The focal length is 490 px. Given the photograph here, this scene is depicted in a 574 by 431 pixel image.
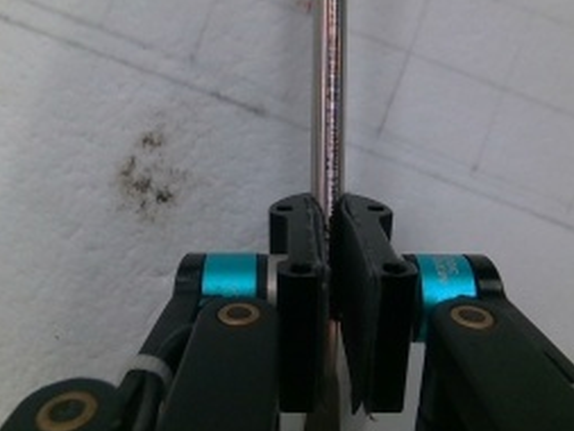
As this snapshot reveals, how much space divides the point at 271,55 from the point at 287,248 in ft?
0.181

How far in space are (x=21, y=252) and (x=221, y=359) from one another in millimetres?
78

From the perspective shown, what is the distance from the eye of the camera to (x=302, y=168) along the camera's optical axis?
114 mm

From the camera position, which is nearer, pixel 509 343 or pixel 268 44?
pixel 509 343

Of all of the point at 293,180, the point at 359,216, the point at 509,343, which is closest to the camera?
the point at 509,343

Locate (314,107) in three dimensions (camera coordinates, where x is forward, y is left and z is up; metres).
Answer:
(0.114, -0.006, 0.025)

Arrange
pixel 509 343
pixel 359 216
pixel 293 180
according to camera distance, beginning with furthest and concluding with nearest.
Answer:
1. pixel 293 180
2. pixel 359 216
3. pixel 509 343

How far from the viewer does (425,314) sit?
7.8cm

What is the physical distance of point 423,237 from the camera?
0.378 ft

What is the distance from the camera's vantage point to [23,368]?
11.6cm

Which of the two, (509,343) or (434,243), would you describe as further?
(434,243)

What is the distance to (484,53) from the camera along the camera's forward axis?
11.5 cm

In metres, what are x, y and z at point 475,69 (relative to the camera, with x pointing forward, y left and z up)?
(0.115, -0.044, 0.034)

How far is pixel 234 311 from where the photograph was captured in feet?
0.235

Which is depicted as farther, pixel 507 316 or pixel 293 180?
pixel 293 180

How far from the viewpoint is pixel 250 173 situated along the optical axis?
0.379 feet

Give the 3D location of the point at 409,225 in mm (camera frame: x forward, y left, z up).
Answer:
(115, -28, -2)

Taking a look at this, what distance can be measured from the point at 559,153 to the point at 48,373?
0.131 meters

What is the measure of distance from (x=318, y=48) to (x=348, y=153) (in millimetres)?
25

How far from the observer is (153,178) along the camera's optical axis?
0.116 m

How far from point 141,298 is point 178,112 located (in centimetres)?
4.5

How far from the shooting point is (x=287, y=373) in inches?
3.15
